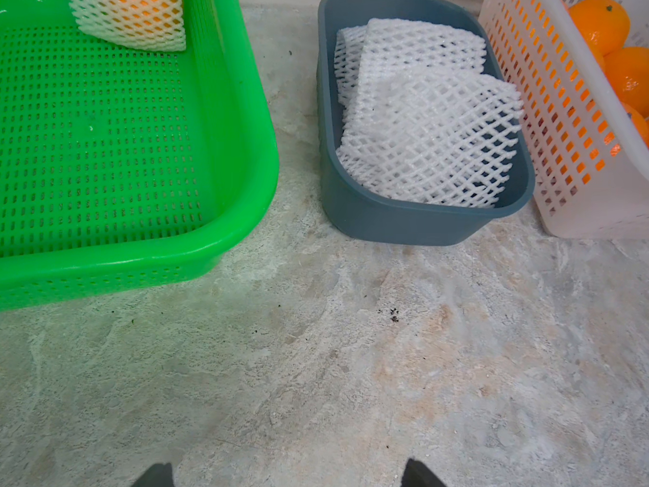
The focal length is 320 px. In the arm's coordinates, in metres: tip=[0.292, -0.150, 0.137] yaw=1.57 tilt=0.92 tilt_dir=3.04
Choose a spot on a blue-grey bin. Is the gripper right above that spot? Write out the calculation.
Blue-grey bin: at (389, 218)
Spot straight below the gripper: (264, 460)
Error right in the picture ≈ 0.085 m
Error up in the picture ≈ 0.150 m
Picture right, in the arm's axes = (cos(yaw), sin(yaw)) = (cos(1.57), sin(1.57)) = (0.001, 1.000)
Picture up, in the arm's axes = (-sin(yaw), cos(yaw)) = (-1.000, 0.001)
Move = error right × picture right + error up × picture up = 0.085 × (0.001, 1.000) + 0.150 × (-1.000, 0.001) = (-0.150, 0.085) m
Goal = tip + move = (0.292, -0.150) + (-0.150, 0.085) = (0.142, -0.065) m
Length of the move = √((-0.150)² + 0.085²) = 0.172 m
Lined up (within 0.02 m)? 0.172 ≥ 0.02, so no
